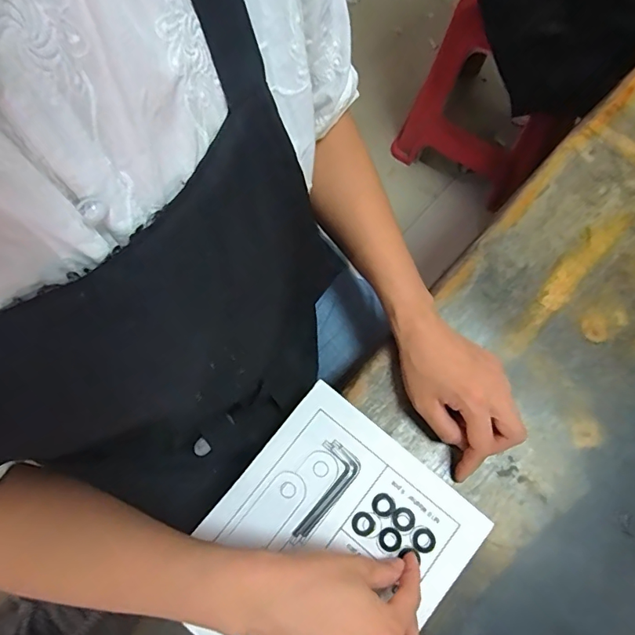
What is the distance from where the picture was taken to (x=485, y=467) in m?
0.409

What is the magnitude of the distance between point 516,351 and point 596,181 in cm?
21.0

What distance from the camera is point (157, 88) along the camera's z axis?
0.627 ft

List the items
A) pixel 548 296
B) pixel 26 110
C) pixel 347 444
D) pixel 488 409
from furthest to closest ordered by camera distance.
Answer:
pixel 548 296 → pixel 347 444 → pixel 488 409 → pixel 26 110

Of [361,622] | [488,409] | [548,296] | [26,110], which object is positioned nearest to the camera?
[26,110]

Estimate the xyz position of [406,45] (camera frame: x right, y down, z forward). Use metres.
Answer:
(0.289, -0.886, 1.496)

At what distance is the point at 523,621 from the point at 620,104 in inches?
20.61

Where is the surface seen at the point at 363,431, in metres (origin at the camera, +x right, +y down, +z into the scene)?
(0.041, 0.103, 0.415)

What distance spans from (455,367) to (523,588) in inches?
7.74

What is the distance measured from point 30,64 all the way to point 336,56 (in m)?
0.251

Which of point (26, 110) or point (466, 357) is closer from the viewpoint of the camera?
point (26, 110)

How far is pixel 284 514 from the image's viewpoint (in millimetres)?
398

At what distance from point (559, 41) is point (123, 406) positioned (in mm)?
816

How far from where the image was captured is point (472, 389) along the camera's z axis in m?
0.366

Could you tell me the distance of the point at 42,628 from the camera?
3.064ft

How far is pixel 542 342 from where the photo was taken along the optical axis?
43.9 cm

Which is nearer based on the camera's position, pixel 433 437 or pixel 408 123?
pixel 433 437

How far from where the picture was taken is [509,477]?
40.9cm

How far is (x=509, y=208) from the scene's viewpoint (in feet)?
1.567

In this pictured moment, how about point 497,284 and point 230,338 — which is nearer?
point 230,338

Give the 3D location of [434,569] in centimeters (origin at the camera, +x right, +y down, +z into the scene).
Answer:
(9.8, 21.1, 38.6)

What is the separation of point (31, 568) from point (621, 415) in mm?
483

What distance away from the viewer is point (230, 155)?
23.7cm
